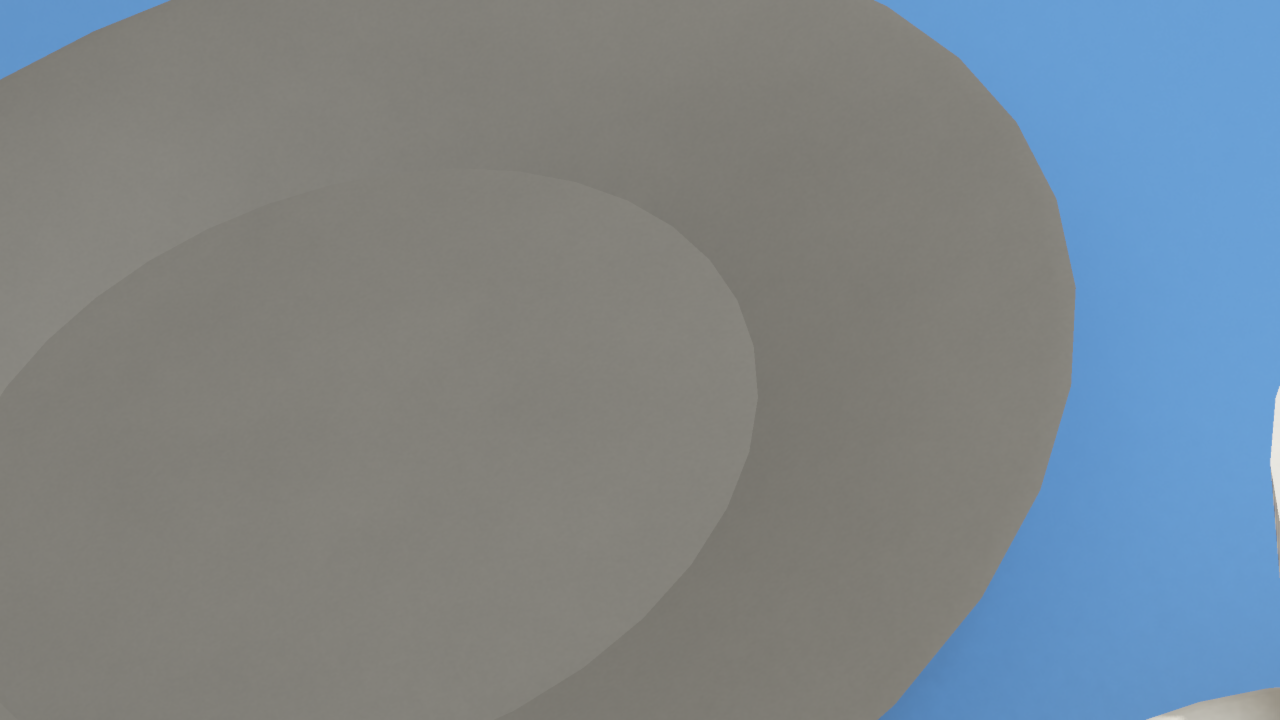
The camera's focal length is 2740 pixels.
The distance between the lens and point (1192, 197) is 38.8 cm.
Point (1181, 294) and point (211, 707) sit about 14.2 cm from each other.
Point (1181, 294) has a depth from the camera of 37.5 cm.
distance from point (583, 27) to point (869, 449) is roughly 10.7 cm
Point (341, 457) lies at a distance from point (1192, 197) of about 12.5 cm.
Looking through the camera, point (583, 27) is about 42.8 cm away.
